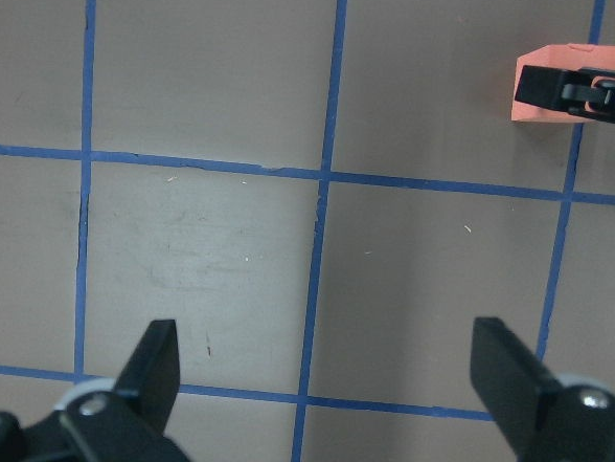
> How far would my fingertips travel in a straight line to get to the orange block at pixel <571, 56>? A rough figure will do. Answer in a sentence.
That's about 37 centimetres.
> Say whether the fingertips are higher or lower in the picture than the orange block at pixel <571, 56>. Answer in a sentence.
The fingertips are lower in the picture.
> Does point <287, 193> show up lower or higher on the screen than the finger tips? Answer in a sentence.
Point <287, 193> is higher in the image.
